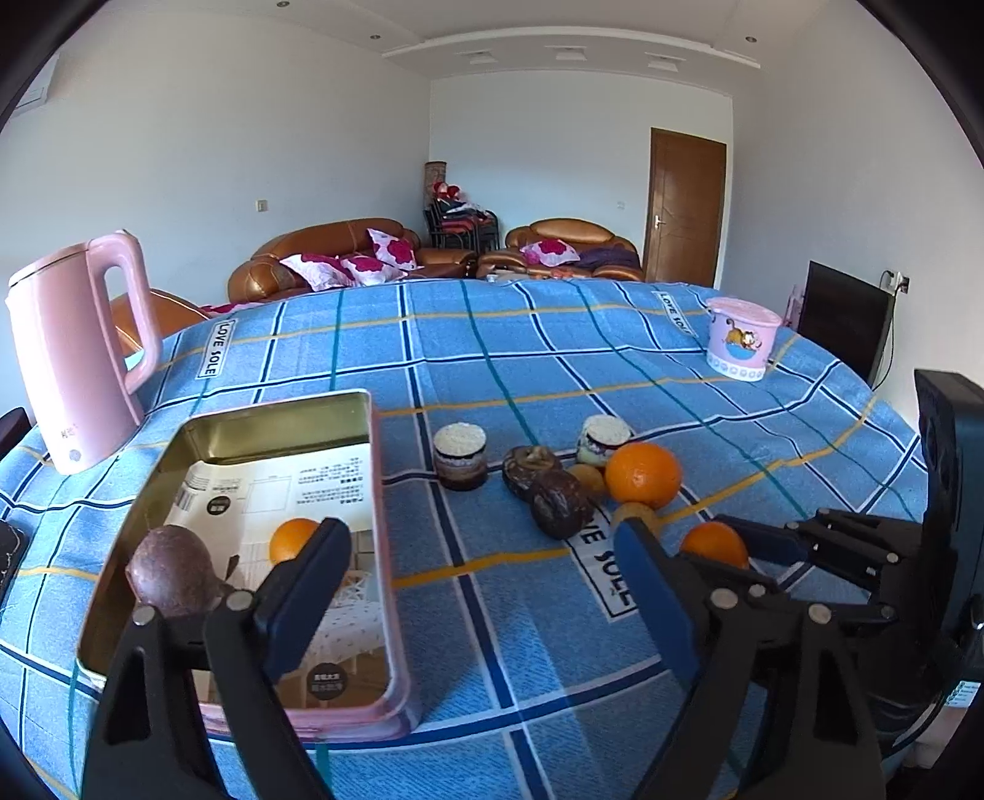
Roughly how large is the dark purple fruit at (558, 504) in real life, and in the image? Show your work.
Real size ≈ 3.7 cm
Opposite edges: (541, 472), (575, 533)
Size in pixels = √((575 - 541)² + (533 - 472)²) = 70 px
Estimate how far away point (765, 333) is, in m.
0.346
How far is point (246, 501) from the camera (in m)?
0.211
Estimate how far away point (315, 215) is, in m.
2.554
